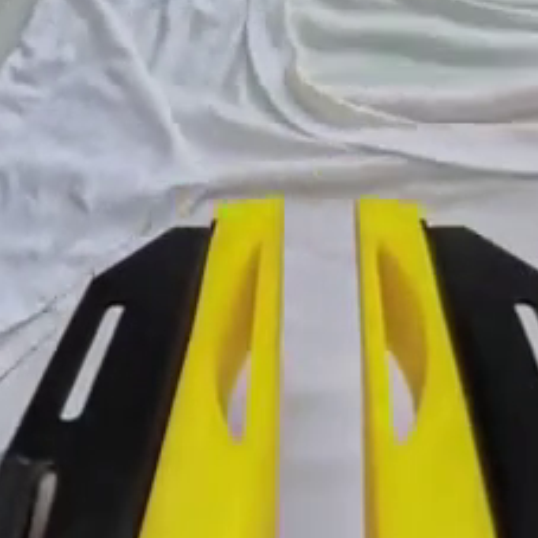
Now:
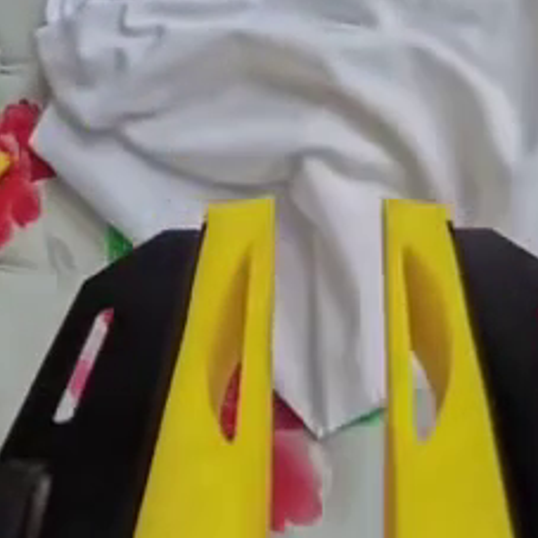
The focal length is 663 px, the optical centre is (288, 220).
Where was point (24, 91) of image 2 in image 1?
out of view
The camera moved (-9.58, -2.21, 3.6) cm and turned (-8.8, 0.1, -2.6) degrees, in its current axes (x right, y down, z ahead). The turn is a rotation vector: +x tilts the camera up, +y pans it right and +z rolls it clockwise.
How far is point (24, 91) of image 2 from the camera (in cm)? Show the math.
In image 1: out of view, so can't triangulate
Estimated depth ≈ 32.3 cm
